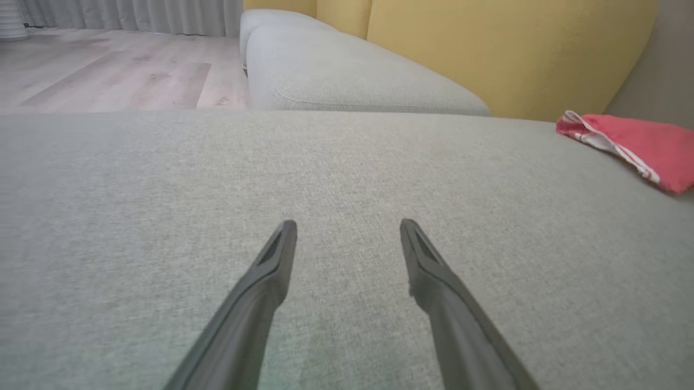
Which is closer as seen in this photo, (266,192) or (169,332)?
(169,332)

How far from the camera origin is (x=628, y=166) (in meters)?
0.331

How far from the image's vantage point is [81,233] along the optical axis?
0.132m

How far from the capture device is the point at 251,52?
1.035m

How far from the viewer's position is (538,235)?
0.178 metres

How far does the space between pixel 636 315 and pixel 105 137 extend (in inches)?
15.48

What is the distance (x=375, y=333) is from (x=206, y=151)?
184 mm

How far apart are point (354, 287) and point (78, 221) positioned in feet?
0.498

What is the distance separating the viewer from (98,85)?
1.320 m

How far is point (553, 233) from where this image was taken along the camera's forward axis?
0.601ft

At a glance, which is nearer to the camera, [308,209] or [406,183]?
[308,209]

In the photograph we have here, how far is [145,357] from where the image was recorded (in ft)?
0.313

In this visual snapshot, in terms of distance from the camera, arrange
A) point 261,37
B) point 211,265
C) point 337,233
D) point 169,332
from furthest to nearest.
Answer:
point 261,37 → point 337,233 → point 211,265 → point 169,332

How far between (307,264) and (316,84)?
1.589 feet

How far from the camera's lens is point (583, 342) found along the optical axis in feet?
0.413

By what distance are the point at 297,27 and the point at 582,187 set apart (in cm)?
129.5

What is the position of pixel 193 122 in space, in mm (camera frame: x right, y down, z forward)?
(-149, -84, 257)

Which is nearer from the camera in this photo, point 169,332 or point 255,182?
point 169,332

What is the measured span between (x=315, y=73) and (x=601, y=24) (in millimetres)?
622

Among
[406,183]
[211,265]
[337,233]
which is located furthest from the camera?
[406,183]

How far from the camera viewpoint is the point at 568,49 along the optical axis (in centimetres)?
55.9

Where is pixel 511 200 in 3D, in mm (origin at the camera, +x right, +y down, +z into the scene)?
(129, -6, 207)

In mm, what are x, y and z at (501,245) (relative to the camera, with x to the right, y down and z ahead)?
(97, 24, 166)
